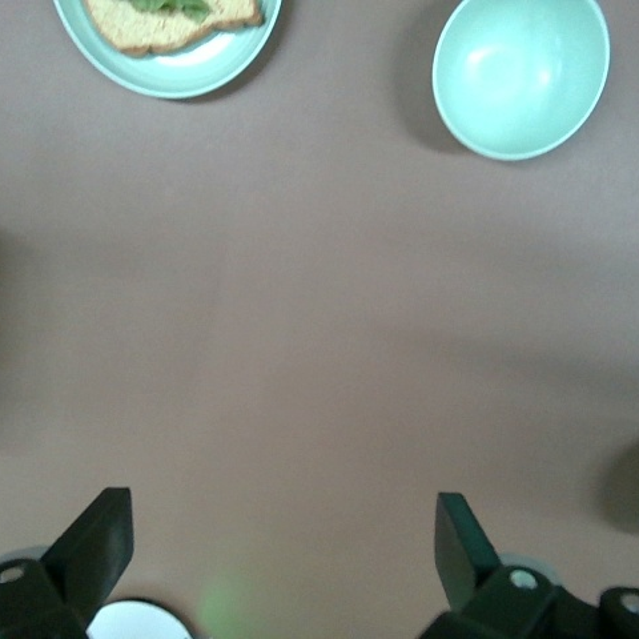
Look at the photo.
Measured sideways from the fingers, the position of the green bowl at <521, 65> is 0.186 m to the right.
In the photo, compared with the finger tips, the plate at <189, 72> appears higher.
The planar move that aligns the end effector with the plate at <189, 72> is 0.104 m to the left and 0.261 m up.
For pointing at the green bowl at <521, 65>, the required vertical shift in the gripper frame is up.
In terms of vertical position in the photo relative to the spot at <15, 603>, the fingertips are further up.
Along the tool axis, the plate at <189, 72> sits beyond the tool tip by 0.318 m.
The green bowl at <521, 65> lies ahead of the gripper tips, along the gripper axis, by 0.301 m.
